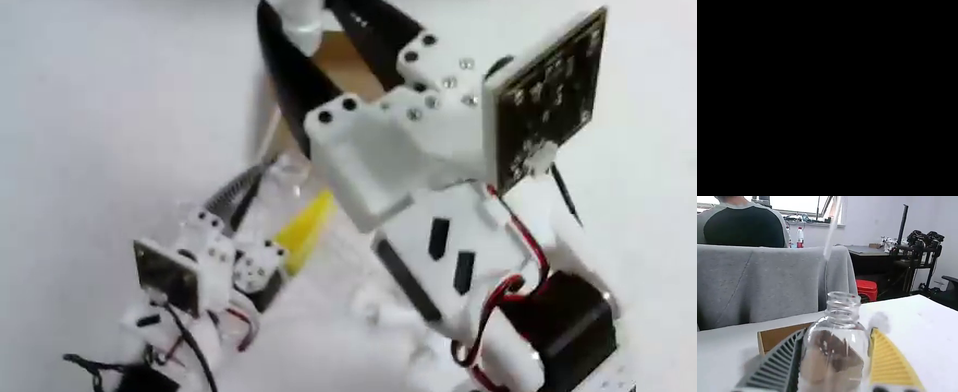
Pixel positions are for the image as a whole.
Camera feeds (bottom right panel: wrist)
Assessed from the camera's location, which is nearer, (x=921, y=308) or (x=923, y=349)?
(x=923, y=349)

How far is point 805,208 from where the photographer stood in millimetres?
1808

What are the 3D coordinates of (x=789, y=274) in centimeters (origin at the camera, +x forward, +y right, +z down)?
(47.7, -9.1, -4.6)

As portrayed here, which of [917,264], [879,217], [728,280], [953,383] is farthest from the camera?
[879,217]

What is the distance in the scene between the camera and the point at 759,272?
44.7 cm

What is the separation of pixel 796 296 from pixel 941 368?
356mm

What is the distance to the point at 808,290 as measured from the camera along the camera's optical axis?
0.509m

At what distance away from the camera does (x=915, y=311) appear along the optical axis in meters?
0.517

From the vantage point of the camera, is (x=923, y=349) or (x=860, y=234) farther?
(x=860, y=234)

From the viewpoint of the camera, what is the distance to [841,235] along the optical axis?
196.9 centimetres

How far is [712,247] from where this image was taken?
0.400 m

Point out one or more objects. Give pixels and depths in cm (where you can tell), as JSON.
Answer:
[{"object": "cardboard box", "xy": [772, 337], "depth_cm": 34.9}, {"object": "bottle", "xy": [835, 360]}]

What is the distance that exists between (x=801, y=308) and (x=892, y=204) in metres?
1.909

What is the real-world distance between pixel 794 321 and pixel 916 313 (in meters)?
0.333

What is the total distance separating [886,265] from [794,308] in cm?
129.5

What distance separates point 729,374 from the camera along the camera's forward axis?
302mm

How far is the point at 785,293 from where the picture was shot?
48.2 cm

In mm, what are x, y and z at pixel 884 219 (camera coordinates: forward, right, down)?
(2004, 646, -792)
